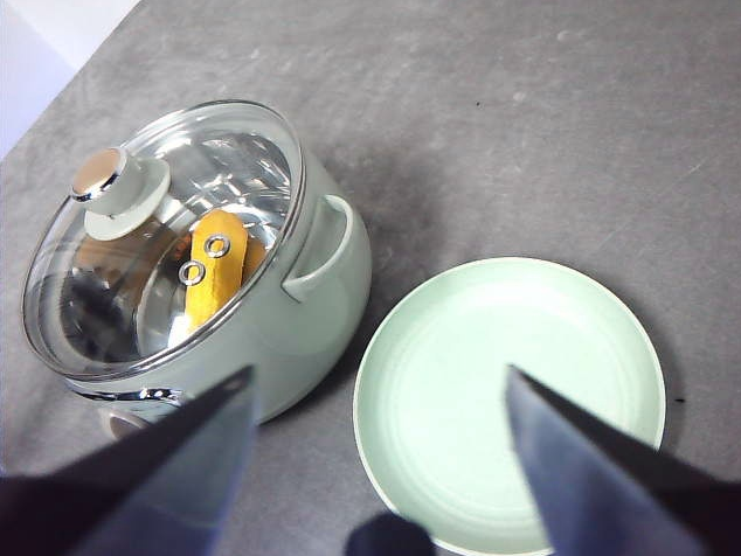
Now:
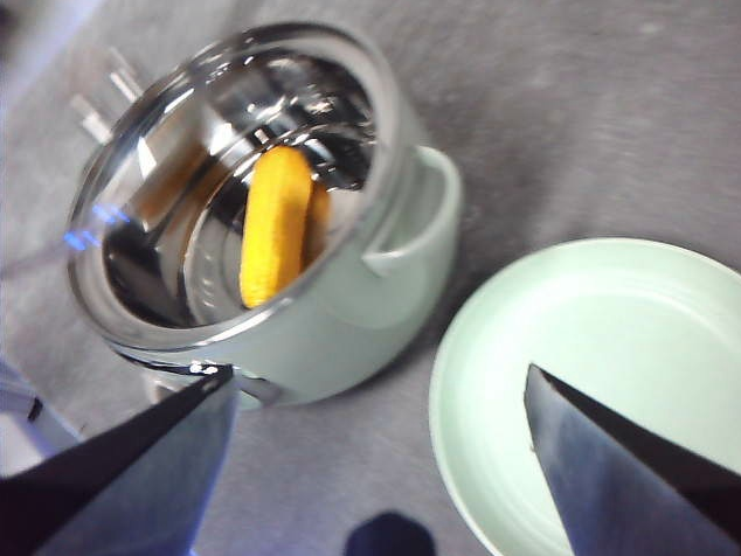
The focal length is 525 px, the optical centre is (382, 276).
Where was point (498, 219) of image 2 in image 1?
[408, 255]
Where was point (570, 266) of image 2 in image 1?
[463, 286]
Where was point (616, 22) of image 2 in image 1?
[492, 94]
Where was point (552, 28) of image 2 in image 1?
[443, 102]
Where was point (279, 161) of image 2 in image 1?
[216, 222]
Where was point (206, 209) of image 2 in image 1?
[156, 269]
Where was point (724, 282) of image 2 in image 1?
[576, 284]
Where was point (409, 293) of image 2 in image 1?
[328, 317]
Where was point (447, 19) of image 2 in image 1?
[360, 100]
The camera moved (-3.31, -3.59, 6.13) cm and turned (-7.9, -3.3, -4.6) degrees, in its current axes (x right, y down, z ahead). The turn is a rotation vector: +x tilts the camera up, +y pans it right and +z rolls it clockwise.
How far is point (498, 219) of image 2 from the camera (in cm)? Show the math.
In image 1: (408, 255)
Lens distortion: small
Without the rotation = (408, 255) rotated by (7.9, 3.3, 4.6) degrees = (444, 185)
Parallax in x = 444 − 498 = -54 px
Pixels from centre = 444 − 382 = 62 px
Depth = (focal length × move right − pixels from centre × move ahead) ÷ parallax = (525 × (-3.31) − 62 × 6.13) ÷ (-54) = (-1737.75 − 380.06) ÷ (-54) = -2117.81 ÷ (-54) = 39.2 cm
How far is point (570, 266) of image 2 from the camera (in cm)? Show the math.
In image 1: (463, 286)
Lens distortion: small
Without the rotation = (463, 286) rotated by (7.9, 3.3, 4.6) degrees = (497, 221)
Parallax in x = 497 − 570 = -73 px
Pixels from centre = 497 − 382 = 115 px
Depth = (focal length × move right − pixels from centre × move ahead) ÷ parallax = (525 × (-3.31) − 115 × 6.13) ÷ (-73) = (-1737.75 − 704.95) ÷ (-73) = -2442.7 ÷ (-73) = 33.5 cm
